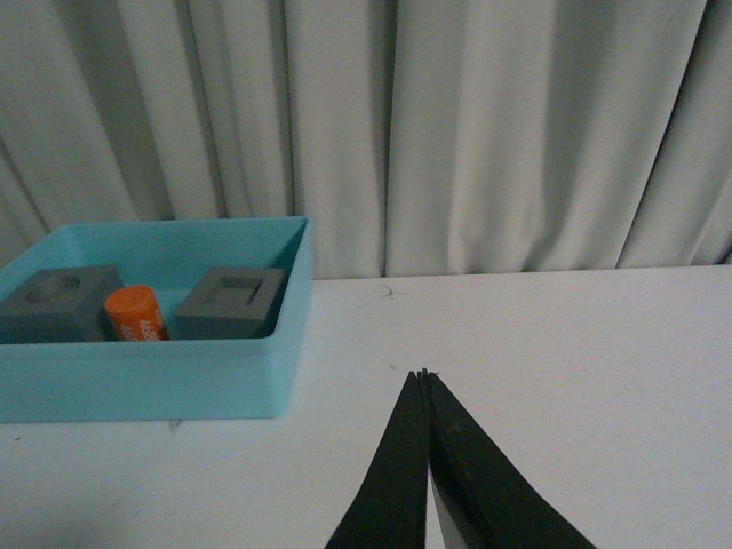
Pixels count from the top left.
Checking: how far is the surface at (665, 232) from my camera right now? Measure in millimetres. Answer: 585 millimetres
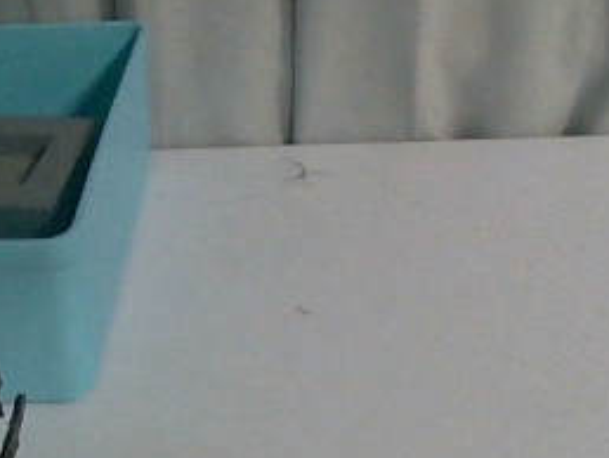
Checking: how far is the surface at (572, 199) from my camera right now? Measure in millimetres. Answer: 596 millimetres
